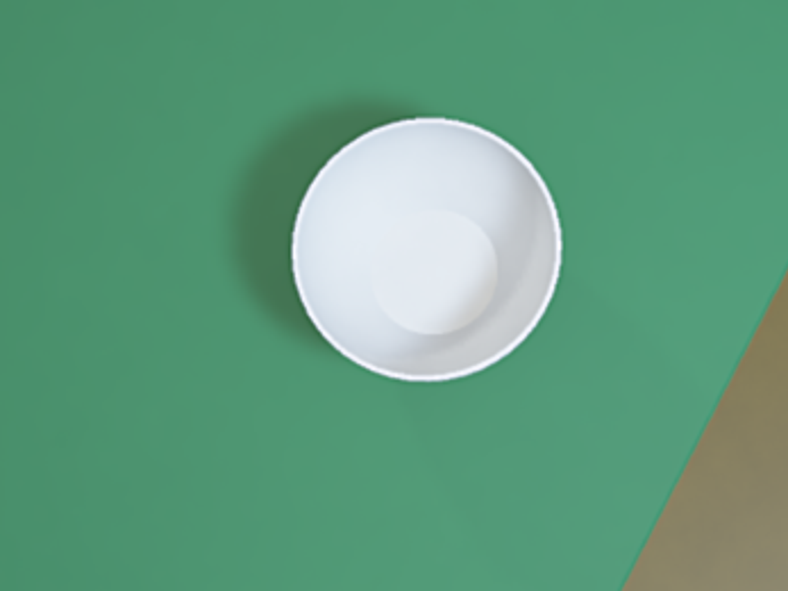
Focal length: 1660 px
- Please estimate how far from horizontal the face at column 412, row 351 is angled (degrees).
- 50 degrees
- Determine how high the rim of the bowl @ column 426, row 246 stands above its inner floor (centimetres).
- 5.9 cm
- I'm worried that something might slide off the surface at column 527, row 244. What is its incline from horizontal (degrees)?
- 55 degrees
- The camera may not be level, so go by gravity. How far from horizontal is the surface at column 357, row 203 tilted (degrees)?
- 54 degrees
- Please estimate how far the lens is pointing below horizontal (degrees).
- 77 degrees
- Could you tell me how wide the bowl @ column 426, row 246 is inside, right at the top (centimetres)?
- 13.5 cm
